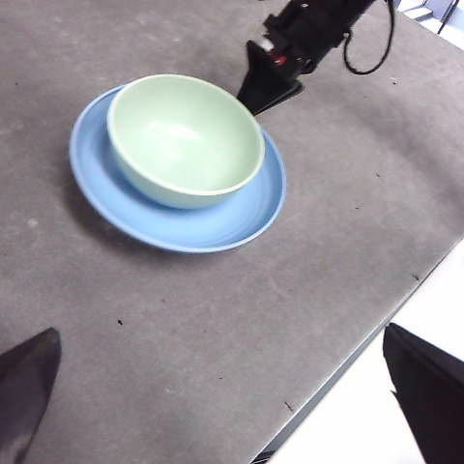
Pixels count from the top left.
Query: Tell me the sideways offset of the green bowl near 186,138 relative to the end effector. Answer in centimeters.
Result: 4.2 cm left.
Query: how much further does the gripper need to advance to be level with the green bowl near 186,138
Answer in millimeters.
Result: 376 mm.
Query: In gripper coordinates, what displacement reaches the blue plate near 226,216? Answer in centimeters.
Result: 0.2 cm right / 7.1 cm down / 32.4 cm forward.
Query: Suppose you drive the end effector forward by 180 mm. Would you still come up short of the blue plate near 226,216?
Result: Yes.
